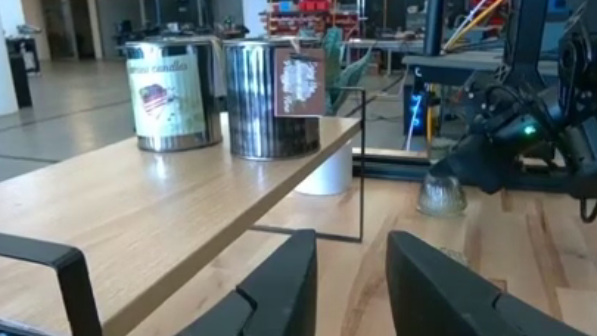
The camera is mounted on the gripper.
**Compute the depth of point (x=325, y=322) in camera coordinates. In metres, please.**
0.410

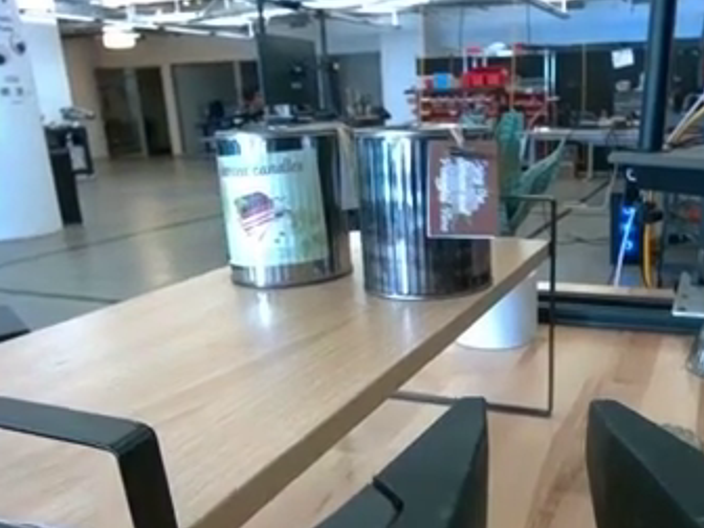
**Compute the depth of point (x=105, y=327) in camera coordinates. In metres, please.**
0.359

